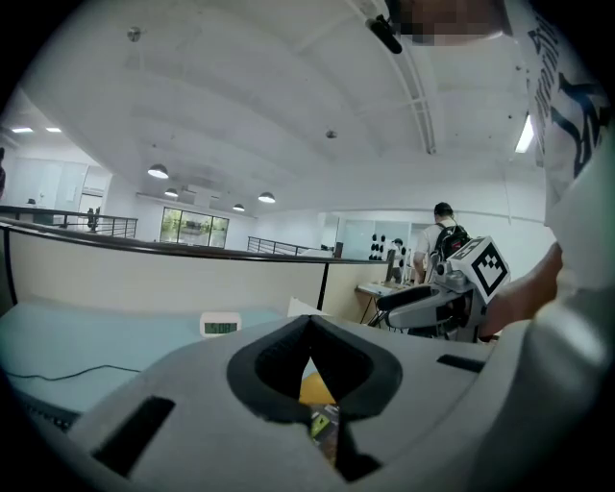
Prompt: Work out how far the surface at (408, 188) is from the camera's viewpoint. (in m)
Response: 2.62m

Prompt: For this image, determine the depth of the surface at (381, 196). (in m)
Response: 3.01m

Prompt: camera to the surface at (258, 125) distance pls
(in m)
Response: 2.64m

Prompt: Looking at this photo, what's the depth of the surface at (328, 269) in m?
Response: 1.08m

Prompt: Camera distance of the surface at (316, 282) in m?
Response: 1.00m

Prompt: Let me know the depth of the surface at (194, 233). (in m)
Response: 4.82m

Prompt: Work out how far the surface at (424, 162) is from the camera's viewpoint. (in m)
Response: 2.39m

